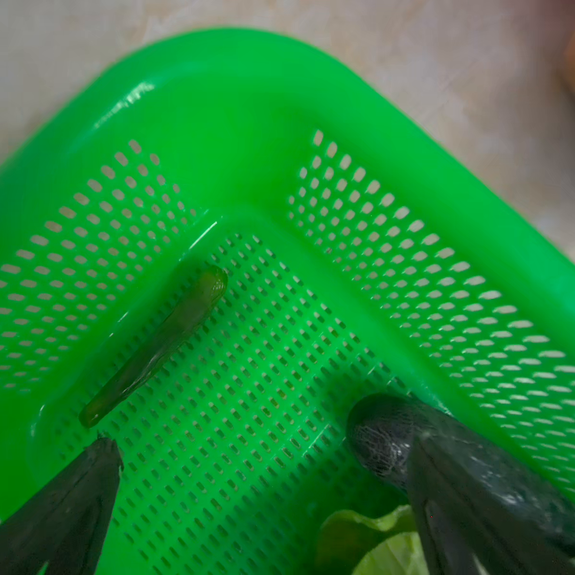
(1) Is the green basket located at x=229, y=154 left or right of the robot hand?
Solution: left
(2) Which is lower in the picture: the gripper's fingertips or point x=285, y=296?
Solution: the gripper's fingertips
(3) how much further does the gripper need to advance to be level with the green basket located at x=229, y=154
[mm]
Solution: 106
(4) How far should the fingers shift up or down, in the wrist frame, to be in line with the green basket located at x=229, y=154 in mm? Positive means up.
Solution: 66
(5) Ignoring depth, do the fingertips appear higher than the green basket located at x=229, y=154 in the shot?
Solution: no
